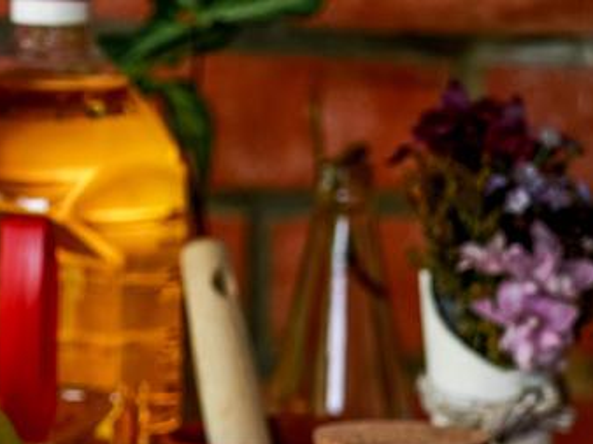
1. How far does the camera sit from the clear glass bottle at (341, 309)? In meters, please. Round it. Answer in a sentence.
The depth of the clear glass bottle at (341, 309) is 1.8 m.
